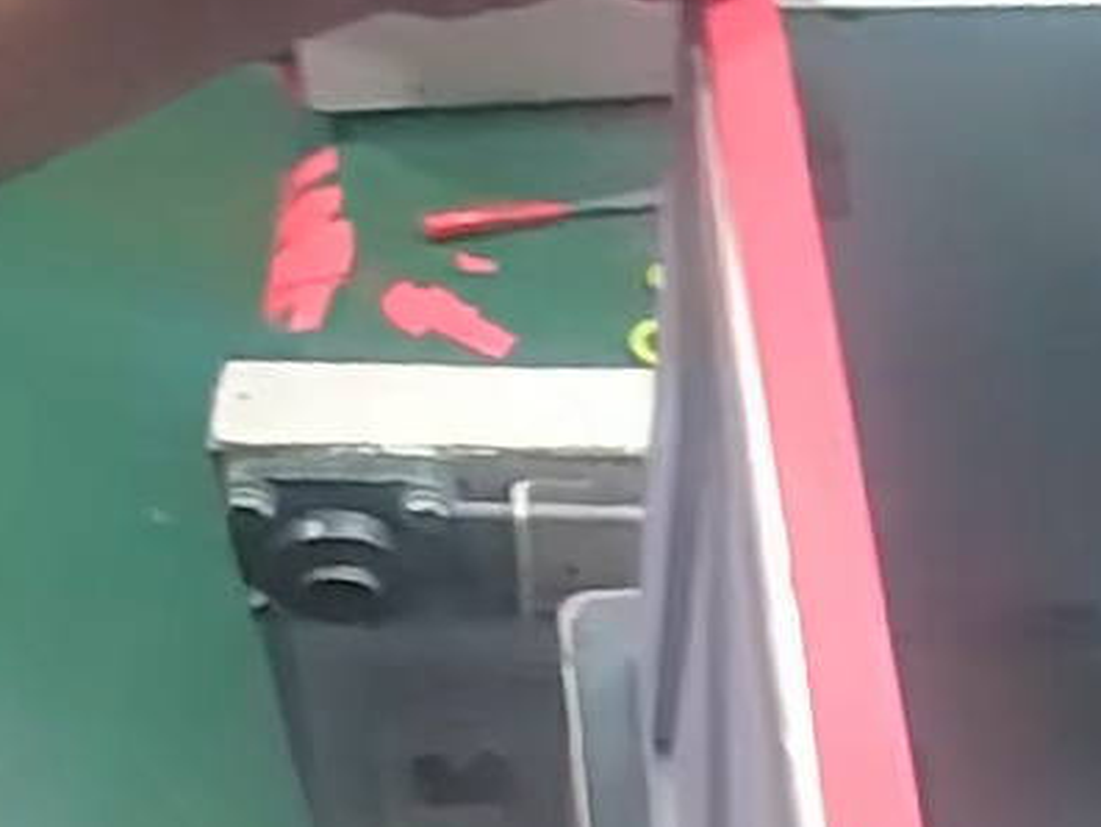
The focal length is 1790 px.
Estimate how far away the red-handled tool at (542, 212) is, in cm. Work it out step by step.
Opposite edges: (420, 228), (661, 195)
Actual size parallel to the image plane: about 10.7 cm
Apparent size = sqrt((661 - 420)^2 + (228 - 195)^2) = 243 px
Distance = focal length * actual size / apparent size = 1790 * 10.7 / 243 = 78.8 cm
